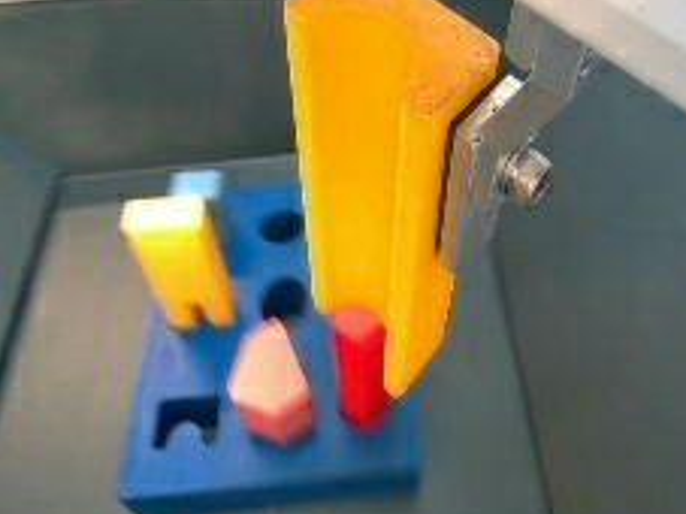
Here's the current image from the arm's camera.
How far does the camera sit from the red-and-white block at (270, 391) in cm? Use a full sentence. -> The distance from the camera to the red-and-white block at (270, 391) is 32.8 cm.
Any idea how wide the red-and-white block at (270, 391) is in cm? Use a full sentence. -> The red-and-white block at (270, 391) is roughly 4.8 cm across.
